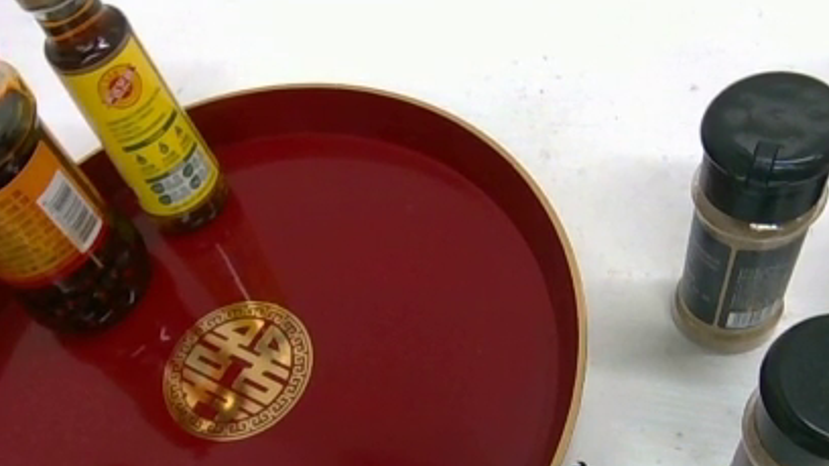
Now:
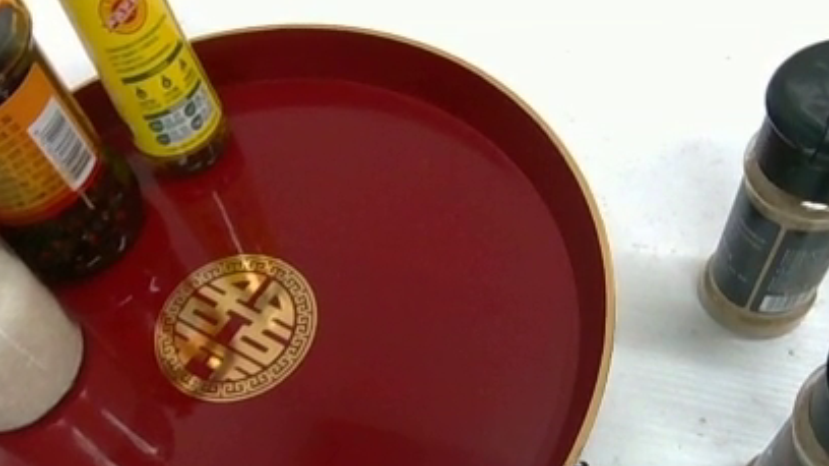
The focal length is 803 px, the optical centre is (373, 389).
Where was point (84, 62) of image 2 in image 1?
[88, 135]
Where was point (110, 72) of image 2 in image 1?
[112, 142]
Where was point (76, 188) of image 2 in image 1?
[84, 250]
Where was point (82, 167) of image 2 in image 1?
[89, 231]
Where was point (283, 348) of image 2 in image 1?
[282, 388]
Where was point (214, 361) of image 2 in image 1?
[219, 403]
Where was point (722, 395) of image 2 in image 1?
[698, 409]
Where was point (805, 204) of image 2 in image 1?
[752, 226]
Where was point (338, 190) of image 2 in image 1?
[329, 236]
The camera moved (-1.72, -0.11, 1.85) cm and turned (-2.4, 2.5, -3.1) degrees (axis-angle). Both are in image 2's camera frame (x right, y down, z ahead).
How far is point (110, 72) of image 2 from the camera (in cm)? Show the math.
In image 1: (112, 142)
Lens distortion: small
Without the rotation = (112, 142) rotated by (2.4, -2.5, 3.1) degrees = (84, 85)
Shift in x = 84 − 110 = -26 px
Pixels from centre = 84 − 373 = -289 px
Depth = (focal length × move right − pixels from centre × move ahead) ÷ shift = (803 × (-1.72) − (-289) × 1.85) ÷ (-26) = (-1381.16 − (-534.65)) ÷ (-26) = -846.51 ÷ (-26) = 32.6 cm
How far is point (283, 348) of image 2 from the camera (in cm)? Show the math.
In image 1: (282, 388)
Lens distortion: small
Without the rotation = (282, 388) rotated by (2.4, -2.5, 3.1) degrees = (247, 348)
Shift in x = 247 − 283 = -36 px
Pixels from centre = 247 − 373 = -126 px
Depth = (focal length × move right − pixels from centre × move ahead) ÷ shift = (803 × (-1.72) − (-126) × 1.85) ÷ (-36) = (-1381.16 − (-233.1)) ÷ (-36) = -1148.06 ÷ (-36) = 31.9 cm
